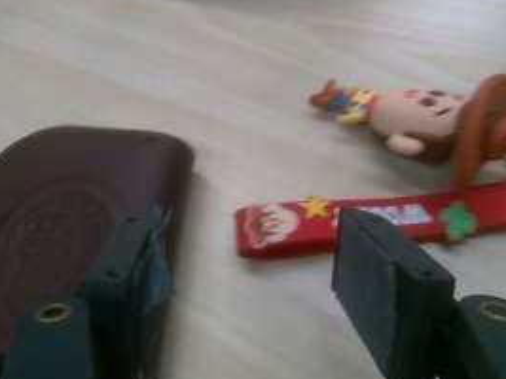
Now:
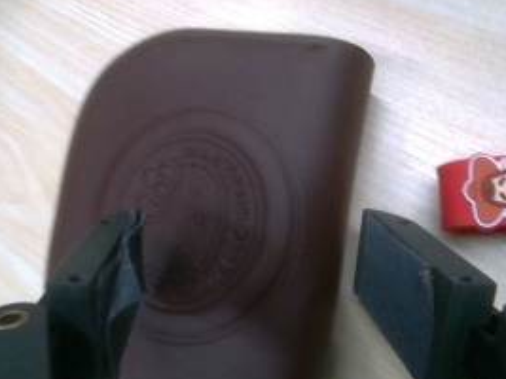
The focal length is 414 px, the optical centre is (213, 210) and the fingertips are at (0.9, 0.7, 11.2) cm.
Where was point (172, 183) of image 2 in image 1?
[48, 229]
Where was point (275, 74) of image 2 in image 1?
[124, 154]
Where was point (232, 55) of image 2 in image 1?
[96, 142]
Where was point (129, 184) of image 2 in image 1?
[14, 232]
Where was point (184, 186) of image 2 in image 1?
[57, 231]
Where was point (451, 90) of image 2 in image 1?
[247, 170]
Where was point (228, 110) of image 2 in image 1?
[92, 177]
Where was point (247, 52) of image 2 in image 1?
[106, 139]
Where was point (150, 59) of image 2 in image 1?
[39, 145]
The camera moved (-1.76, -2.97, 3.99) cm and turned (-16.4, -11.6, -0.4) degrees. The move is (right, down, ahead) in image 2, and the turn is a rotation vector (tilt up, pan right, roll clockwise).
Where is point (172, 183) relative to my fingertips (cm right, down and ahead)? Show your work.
Match in image 1: (48, 229)
Lens distortion: small
Without the rotation = (48, 229) rotated by (16.4, 11.6, 0.4) degrees = (137, 110)
Parallax in y = 110 - 183 = -73 px
Pixels from centre = 110 - 210 = -100 px
Depth = (focal length · move down - pixels from centre · move ahead) / parallax = (414 · (-2.97) - (-100) · 3.99) / (-73) = (-1229.58 - (-399)) / (-73) = -830.58 / (-73) = 11.4 cm
Right of the camera = (x - centre x) · depth / focal length = (172 - 213) · 11.4 / 414 = -1.1 cm
Down from the camera = (y - centre y) · depth / focal length = (183 - 210) · 11.4 / 414 = -0.7 cm
Offset = (right, down, depth) - fingertips = (-1.1, -0.7, 11.4) - (0.9, 0.7, 11.2) = (-2.0, -1.4, 0.2) cm
Would closing now pinch that exact spot? maybe
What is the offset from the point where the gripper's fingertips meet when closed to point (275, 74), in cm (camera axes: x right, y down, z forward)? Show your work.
Match in image 1: (124, 154)
Lens distortion: small
Without the rotation = (124, 154) rotated by (16.4, 11.6, 0.4) degrees = (207, 27)
Parallax in x = 207 - 275 = -68 px
Pixels from centre = 207 - 213 = -6 px
Depth = (focal length · move right - pixels from centre · move ahead) / parallax = (414 · (-1.76) - (-6) · 3.99) / (-68) = (-728.64 - (-23.94)) / (-68) = -704.7 / (-68) = 10.4 cm
Right of the camera = (x - centre x) · depth / focal length = (275 - 213) · 10.4 / 414 = 1.6 cm
Down from the camera = (y - centre y) · depth / focal length = (74 - 210) · 10.4 / 414 = -3.4 cm
Offset = (right, down, depth) - fingertips = (1.6, -3.4, 10.4) - (0.9, 0.7, 11.2) = (0.7, -4.1, -0.8) cm
Would closing now pinch that exact spot? no
